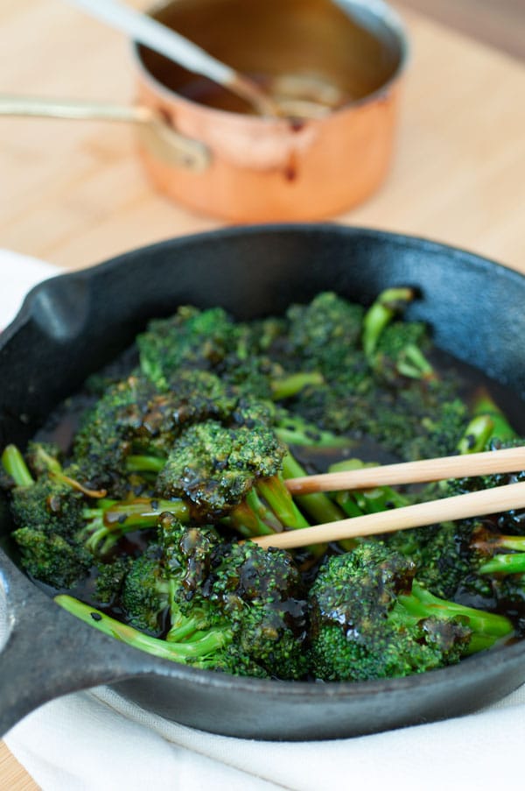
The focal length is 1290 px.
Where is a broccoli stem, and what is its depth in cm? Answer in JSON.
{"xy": [145, 639], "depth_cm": 45.9}
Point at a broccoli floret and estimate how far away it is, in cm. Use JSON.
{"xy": [213, 604], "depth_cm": 45.9}
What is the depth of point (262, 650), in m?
0.447
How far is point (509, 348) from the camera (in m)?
0.574
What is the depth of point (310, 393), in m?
0.567
